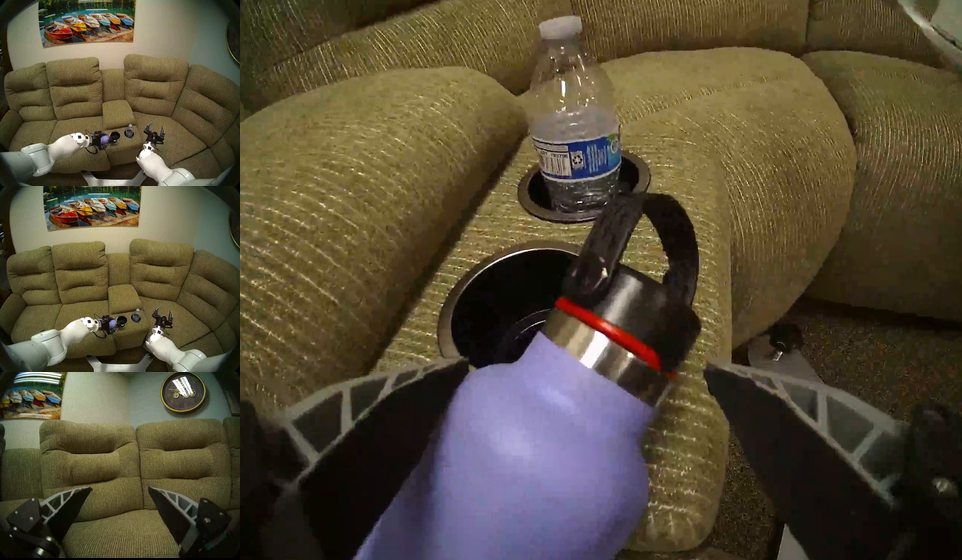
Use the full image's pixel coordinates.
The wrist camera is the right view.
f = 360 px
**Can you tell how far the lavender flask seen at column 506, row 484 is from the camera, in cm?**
About 8.6cm

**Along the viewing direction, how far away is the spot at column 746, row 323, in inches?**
About 22.9in

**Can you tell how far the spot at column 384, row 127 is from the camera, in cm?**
About 21.9cm

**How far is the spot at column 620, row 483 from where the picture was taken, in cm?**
About 9.6cm

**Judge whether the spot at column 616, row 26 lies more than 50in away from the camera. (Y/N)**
N

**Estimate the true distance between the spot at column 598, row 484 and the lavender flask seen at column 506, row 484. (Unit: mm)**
About 24mm

